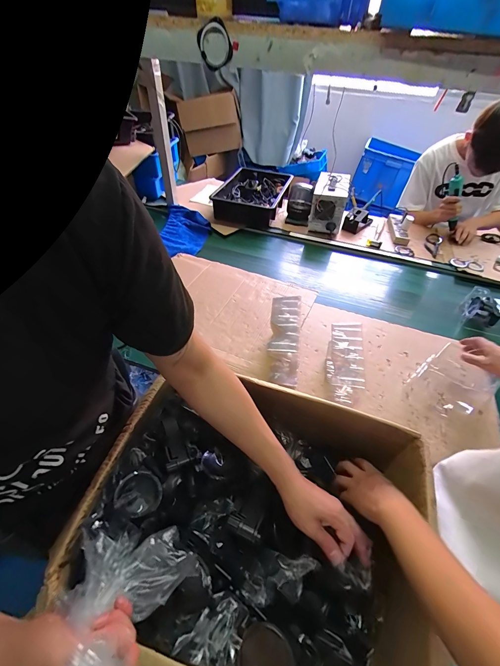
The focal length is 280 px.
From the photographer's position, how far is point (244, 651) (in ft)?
1.110

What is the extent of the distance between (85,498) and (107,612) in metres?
0.154

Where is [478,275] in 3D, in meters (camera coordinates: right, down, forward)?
(0.750, -0.187, 0.907)

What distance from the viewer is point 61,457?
14.05 inches

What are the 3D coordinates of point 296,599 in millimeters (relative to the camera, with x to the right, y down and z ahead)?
(66, 378, 392)

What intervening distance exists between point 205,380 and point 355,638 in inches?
17.23

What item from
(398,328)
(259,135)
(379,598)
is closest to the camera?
(379,598)

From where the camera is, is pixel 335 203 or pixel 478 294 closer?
pixel 478 294

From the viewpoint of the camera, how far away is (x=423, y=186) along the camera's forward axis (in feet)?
3.641

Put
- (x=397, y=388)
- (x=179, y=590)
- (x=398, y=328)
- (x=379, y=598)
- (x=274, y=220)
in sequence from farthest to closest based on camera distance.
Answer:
1. (x=274, y=220)
2. (x=398, y=328)
3. (x=397, y=388)
4. (x=379, y=598)
5. (x=179, y=590)

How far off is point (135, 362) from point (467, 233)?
1187 mm

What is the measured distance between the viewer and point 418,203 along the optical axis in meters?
1.162

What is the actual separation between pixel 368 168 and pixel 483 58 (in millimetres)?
1537

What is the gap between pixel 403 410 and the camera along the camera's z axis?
0.628m

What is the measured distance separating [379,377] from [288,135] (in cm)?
170.8

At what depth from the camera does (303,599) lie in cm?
39.7

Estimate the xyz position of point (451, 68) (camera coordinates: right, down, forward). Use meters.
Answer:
(0.268, -0.353, 0.369)

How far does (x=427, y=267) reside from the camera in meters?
0.957

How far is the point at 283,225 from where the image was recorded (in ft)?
3.550

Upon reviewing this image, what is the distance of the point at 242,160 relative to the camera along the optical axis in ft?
6.240

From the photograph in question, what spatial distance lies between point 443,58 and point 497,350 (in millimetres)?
509

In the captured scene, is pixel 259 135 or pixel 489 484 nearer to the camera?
pixel 489 484

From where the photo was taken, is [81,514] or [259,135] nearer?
[81,514]
